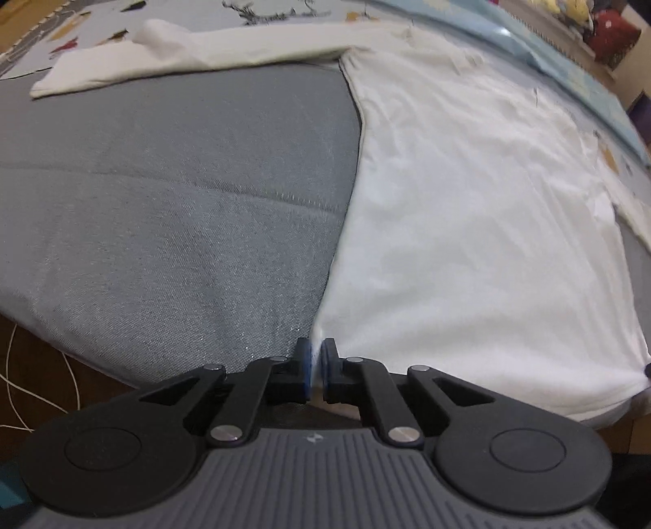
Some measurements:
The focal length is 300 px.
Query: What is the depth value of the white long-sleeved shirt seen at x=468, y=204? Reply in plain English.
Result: Somewhere near 9.1 in.
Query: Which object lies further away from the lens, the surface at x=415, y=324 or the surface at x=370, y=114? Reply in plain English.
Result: It would be the surface at x=370, y=114.
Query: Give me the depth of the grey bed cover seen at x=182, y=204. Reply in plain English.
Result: It's 7.5 in away.
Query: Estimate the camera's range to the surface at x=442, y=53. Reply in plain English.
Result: Roughly 13.6 in from the viewpoint.
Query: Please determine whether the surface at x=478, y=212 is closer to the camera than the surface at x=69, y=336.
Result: no
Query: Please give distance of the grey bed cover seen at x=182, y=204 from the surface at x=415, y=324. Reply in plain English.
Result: Straight line: 6.8 in.
